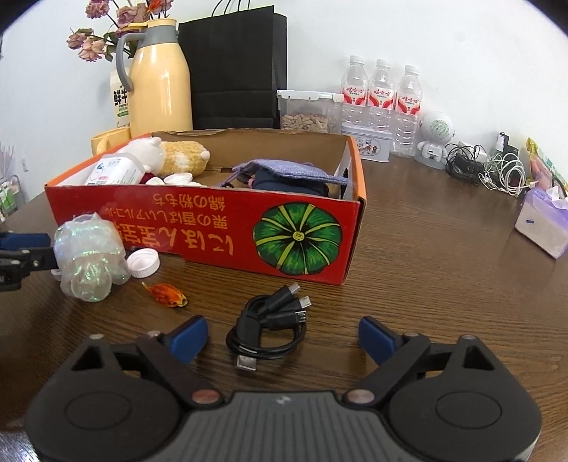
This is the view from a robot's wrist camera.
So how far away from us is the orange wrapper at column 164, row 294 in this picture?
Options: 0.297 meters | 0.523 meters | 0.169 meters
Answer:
0.169 meters
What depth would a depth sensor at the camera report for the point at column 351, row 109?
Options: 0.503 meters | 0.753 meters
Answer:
0.503 meters
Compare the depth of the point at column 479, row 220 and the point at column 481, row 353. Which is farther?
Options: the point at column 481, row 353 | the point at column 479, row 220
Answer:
the point at column 479, row 220
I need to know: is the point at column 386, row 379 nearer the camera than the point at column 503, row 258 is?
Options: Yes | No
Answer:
Yes
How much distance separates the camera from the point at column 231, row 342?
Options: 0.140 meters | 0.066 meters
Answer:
0.140 meters
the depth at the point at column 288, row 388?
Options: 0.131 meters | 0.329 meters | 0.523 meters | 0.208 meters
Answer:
0.131 meters
